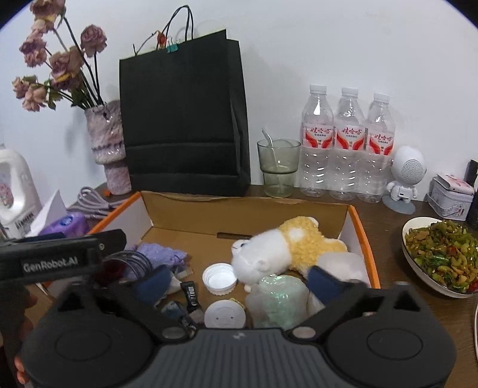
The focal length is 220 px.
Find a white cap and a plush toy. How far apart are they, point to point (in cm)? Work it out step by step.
White cap: pixel (220, 279), depth ≈ 25.1 cm
Plush toy: pixel (284, 251), depth ≈ 24.3 cm
Offset across the image ≈ 8.1 cm
Depth offset = 25.1 − 24.3 = 0.8 cm
Distance = √(offset across the image² + depth offset²) = √(8.1² + 0.8²) = 8.1 cm
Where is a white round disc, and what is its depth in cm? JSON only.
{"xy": [225, 313], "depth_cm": 20.1}
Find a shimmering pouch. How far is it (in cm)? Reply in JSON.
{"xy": [278, 298], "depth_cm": 18.0}
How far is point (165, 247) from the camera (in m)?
0.299
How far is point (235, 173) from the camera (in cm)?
39.6
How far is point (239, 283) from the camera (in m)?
0.261
